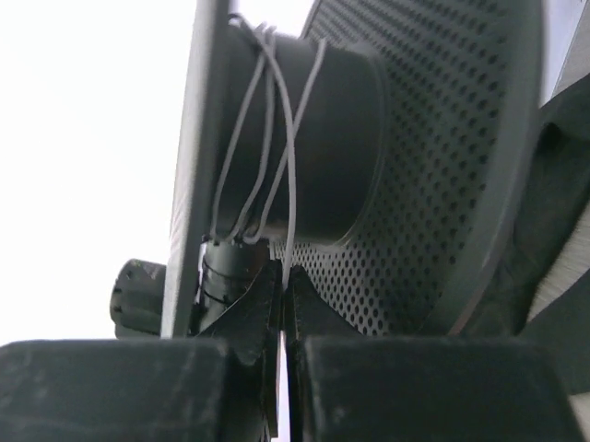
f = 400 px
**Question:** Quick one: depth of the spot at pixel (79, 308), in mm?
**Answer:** Looks like 690mm.

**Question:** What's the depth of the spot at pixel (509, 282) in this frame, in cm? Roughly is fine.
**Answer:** The camera is 49cm from the spot at pixel (509, 282).

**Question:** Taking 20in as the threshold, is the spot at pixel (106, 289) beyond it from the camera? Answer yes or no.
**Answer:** Yes.

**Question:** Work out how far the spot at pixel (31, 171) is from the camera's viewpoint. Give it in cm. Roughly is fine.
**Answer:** The spot at pixel (31, 171) sits about 62cm away.

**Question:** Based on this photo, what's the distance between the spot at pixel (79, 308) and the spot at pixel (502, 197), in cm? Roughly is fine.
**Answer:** Roughly 75cm in a straight line.

